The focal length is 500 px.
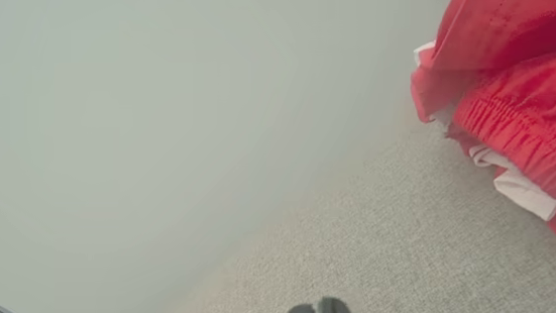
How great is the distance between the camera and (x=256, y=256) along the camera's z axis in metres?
0.459

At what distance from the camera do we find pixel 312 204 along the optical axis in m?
0.447

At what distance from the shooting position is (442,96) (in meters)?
0.235

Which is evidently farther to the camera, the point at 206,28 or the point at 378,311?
the point at 206,28

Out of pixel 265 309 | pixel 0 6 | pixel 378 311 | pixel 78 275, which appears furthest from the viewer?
pixel 78 275

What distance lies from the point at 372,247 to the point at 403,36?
0.502 m

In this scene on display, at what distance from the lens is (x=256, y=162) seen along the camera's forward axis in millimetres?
822

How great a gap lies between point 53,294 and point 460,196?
2.905ft

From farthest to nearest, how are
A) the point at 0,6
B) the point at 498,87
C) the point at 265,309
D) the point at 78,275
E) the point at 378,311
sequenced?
1. the point at 78,275
2. the point at 0,6
3. the point at 265,309
4. the point at 378,311
5. the point at 498,87

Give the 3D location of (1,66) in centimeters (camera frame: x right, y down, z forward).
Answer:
(-39.4, -12.3, 77.7)

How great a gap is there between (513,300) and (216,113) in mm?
636

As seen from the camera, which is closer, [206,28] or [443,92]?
[443,92]

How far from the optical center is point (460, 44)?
0.204 m

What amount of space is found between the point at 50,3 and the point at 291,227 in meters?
0.509

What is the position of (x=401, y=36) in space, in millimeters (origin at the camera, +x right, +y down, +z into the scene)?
(173, -164, 744)

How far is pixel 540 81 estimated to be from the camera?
192mm

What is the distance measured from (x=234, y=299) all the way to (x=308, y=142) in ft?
1.363

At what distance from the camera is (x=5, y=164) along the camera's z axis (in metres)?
0.836

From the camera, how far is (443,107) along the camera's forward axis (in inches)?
9.55

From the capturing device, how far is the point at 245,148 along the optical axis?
81.5 cm

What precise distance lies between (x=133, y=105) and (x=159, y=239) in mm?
237

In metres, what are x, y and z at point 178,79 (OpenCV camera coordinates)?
(-0.146, -0.107, 0.781)

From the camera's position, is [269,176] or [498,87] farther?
[269,176]
